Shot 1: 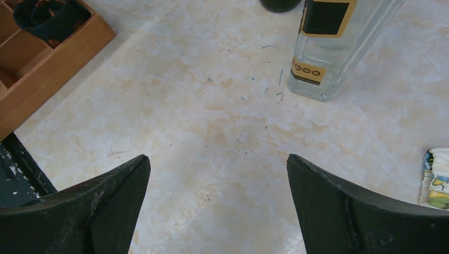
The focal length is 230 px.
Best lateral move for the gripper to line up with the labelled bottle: right.
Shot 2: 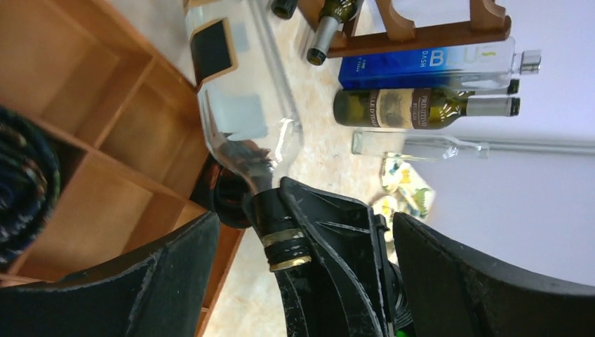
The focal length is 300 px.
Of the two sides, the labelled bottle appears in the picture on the right.
